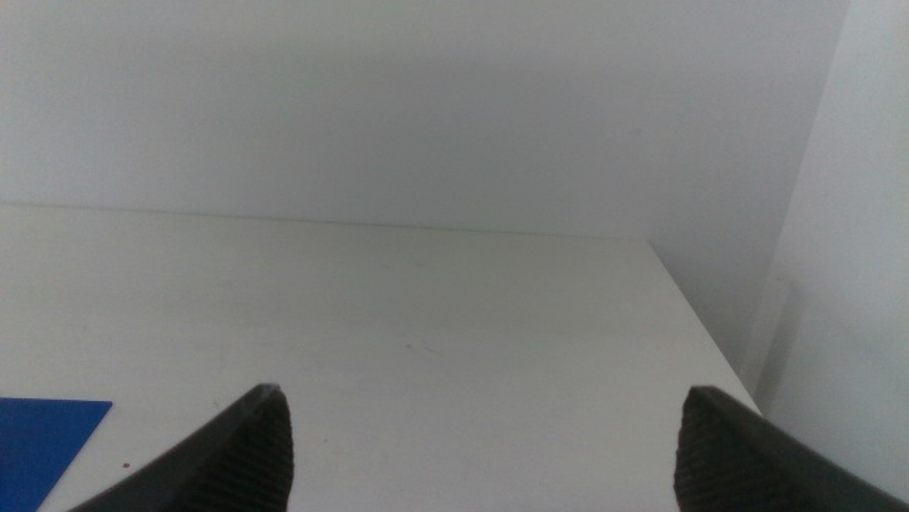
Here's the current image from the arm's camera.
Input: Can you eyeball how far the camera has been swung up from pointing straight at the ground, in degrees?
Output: 65 deg
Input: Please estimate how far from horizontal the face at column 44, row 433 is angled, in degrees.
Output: 2 deg
